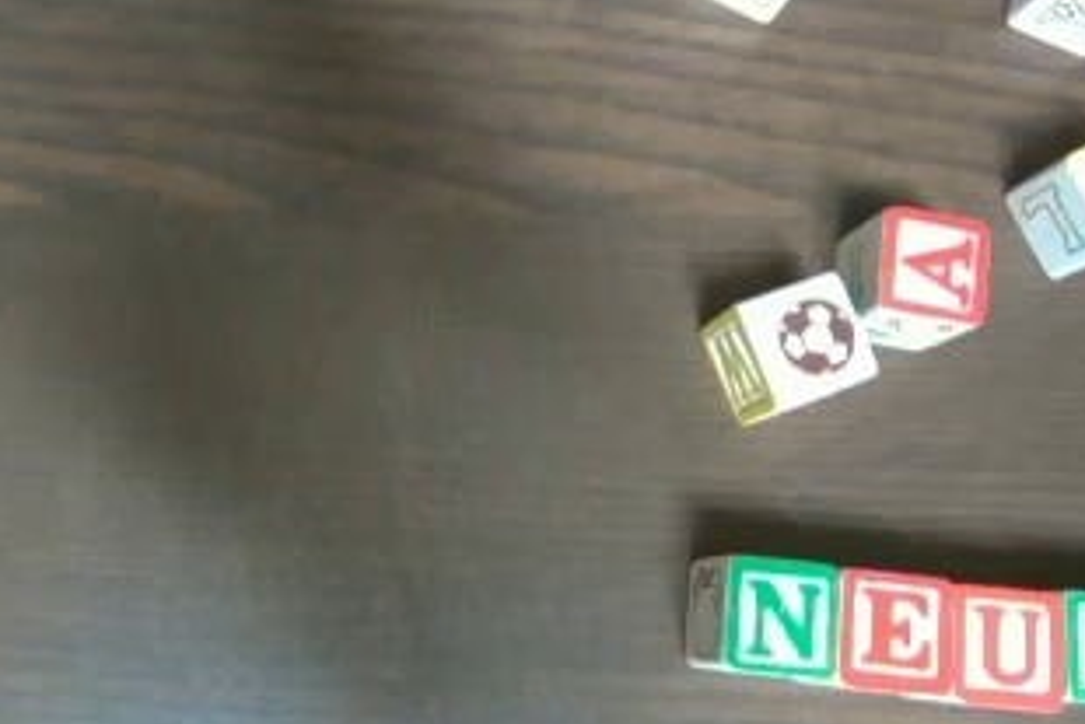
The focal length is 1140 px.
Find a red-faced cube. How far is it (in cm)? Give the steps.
Position in the image: (918, 253)
Edge pixels: (845, 278), (988, 278)
Size in pixels = 988 − 845 = 143 px
Real size ≈ 3.7 cm
Depth = focal length × real size ÷ size in pixels = 1140 × 3.7 ÷ 143 = 29.5 cm
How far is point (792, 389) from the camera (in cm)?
29.7
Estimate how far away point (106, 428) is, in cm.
31.3
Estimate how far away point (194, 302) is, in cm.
32.1
